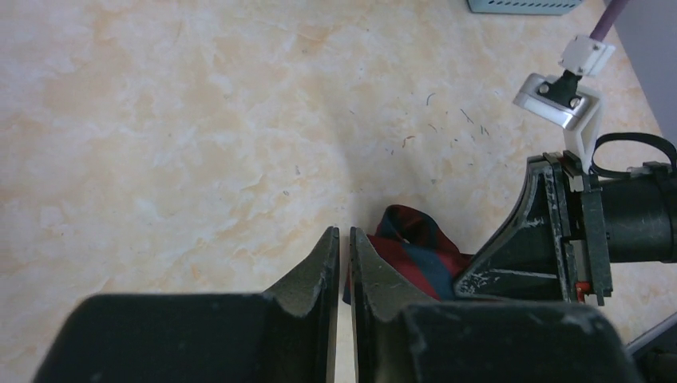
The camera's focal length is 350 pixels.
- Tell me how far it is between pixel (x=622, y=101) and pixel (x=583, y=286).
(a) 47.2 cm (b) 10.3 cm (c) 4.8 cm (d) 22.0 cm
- (a) 47.2 cm
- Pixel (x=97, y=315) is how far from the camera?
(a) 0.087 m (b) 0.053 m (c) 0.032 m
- (c) 0.032 m
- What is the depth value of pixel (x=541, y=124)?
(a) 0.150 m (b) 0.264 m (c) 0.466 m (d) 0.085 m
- (c) 0.466 m
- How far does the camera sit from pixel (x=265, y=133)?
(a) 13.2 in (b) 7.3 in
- (a) 13.2 in
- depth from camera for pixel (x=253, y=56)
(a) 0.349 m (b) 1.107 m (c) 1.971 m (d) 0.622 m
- (a) 0.349 m
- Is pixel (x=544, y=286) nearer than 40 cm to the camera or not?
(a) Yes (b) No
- (a) Yes
